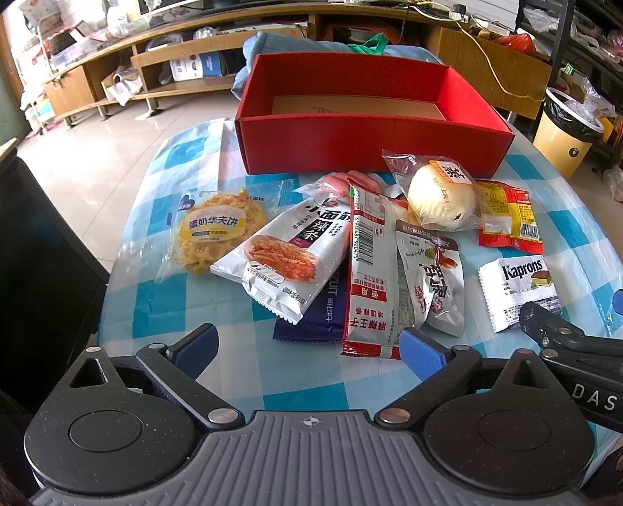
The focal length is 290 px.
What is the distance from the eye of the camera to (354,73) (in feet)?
1.112

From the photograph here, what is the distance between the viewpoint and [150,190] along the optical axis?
306 millimetres

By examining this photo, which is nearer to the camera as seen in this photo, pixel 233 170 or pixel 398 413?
pixel 398 413

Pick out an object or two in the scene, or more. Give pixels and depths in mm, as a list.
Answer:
- snack packets (365, 265): 190 mm
- empty red cardboard box (350, 148): 255 mm

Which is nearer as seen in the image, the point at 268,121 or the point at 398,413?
the point at 398,413

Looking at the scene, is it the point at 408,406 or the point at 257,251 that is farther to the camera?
the point at 257,251

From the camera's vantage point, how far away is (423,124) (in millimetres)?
230

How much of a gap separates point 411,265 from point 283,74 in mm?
309

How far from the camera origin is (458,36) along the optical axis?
1.929 ft

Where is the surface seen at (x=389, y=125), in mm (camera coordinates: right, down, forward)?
(70, -123, 233)

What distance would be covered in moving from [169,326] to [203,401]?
6.66 inches

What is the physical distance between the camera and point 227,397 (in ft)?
0.595

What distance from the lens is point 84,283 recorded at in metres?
0.324

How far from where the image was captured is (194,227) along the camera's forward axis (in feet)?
0.733

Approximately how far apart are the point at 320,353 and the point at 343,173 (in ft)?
0.536

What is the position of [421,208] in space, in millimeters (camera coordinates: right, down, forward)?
(90, -45, 223)

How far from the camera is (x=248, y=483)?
40 mm

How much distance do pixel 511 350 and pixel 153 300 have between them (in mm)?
299
